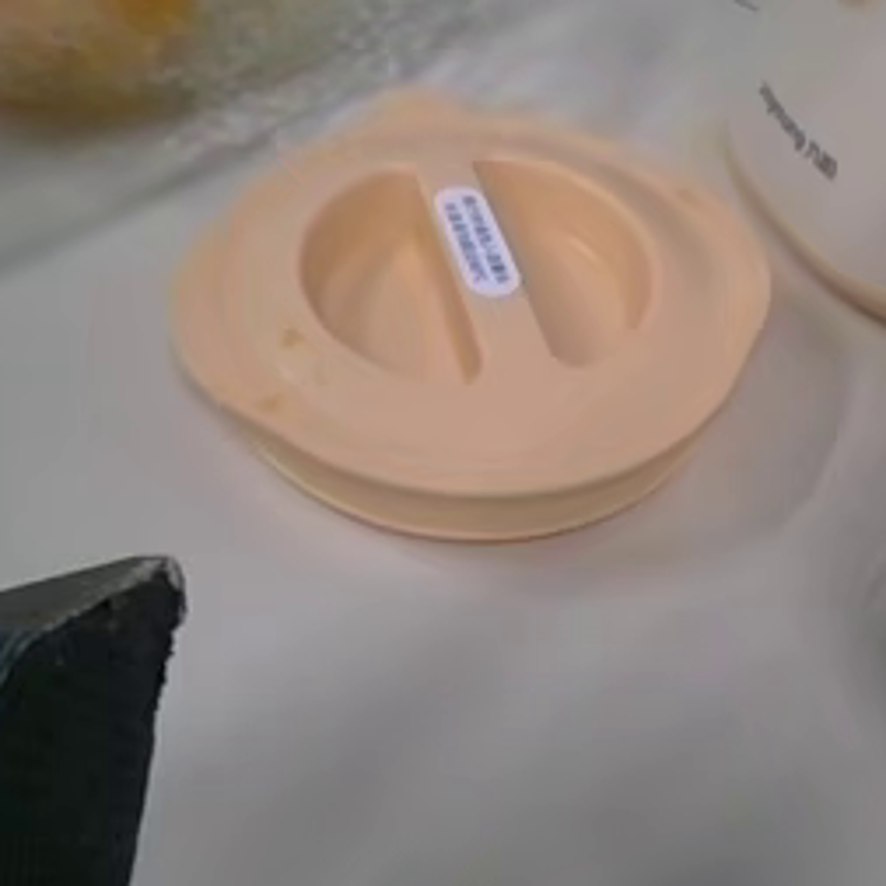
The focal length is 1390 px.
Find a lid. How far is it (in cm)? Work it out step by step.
Position in the image: (474, 323)
Edges: (228, 215), (700, 429)
Apparent size = sqrt((700 - 228)^2 + (429 - 215)^2) = 518 px
Real size ≈ 12.2 cm
Depth = focal length * real size / apparent size = 1390 * 12.2 / 518 = 32.7 cm
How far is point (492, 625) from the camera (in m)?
0.28
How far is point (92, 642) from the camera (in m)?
0.09
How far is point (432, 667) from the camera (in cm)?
27.9
